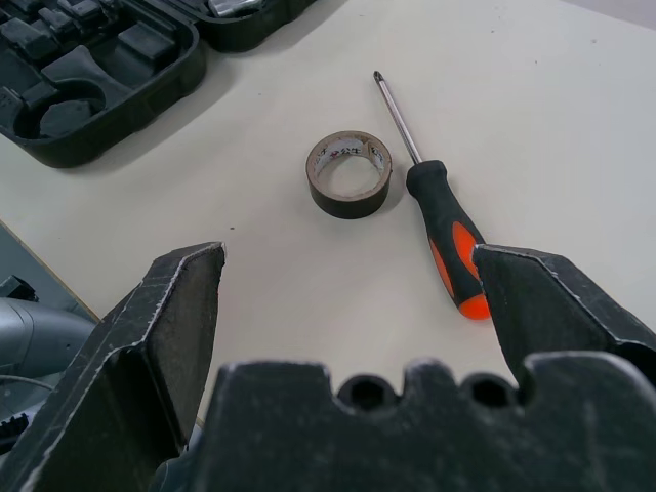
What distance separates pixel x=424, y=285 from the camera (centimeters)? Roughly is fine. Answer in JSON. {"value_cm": 22}
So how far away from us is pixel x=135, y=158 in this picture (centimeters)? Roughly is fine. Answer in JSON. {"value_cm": 28}
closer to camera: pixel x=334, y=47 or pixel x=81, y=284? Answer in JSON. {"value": "pixel x=81, y=284"}
